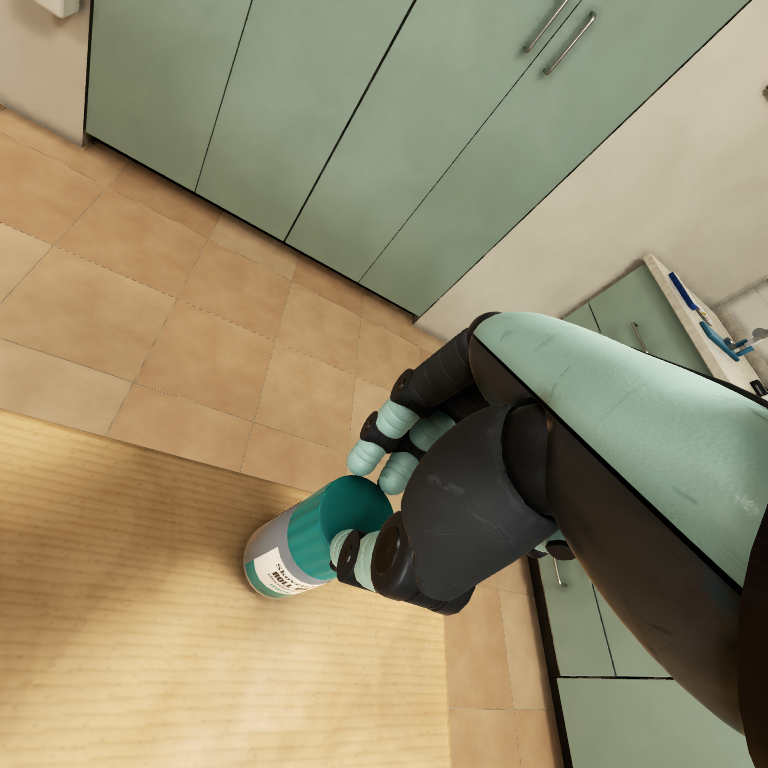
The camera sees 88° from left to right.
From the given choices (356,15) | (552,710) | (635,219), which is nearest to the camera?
(356,15)

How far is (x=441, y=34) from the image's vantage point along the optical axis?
103.1 cm

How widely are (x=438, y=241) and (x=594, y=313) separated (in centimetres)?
70.3

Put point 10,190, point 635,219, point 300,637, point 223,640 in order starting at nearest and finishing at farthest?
point 223,640 → point 300,637 → point 10,190 → point 635,219

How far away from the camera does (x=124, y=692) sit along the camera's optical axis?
0.170m

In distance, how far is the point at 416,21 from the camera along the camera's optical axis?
3.320 ft

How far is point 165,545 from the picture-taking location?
0.204 metres

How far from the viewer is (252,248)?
1507 mm

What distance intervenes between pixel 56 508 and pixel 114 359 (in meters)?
0.997

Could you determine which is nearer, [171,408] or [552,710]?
[171,408]

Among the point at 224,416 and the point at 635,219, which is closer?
the point at 224,416

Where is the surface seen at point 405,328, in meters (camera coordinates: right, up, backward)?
(0.099, 0.256, -1.823)

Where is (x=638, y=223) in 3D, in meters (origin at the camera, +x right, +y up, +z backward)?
(0.918, 0.579, -1.426)

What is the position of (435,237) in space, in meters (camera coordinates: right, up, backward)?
(0.195, 0.555, -1.497)

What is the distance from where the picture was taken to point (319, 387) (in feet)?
4.459

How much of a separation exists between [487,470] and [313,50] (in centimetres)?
136.5

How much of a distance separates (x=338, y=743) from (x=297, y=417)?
3.529 ft

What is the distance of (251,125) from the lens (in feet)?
3.986

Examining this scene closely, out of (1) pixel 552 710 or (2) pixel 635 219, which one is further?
(2) pixel 635 219

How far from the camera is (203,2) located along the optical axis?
99.7 cm

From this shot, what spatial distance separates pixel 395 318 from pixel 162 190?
1.009 meters

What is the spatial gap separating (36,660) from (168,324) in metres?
1.141

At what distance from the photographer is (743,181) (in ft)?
4.259
